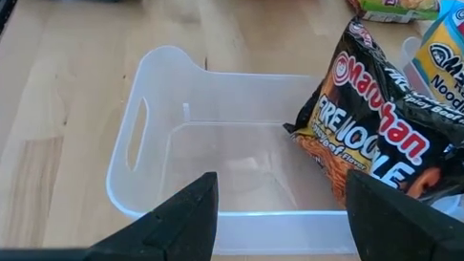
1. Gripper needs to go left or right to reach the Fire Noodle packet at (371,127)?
Right.
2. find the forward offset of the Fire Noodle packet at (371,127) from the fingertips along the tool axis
I'd say 80 millimeters.
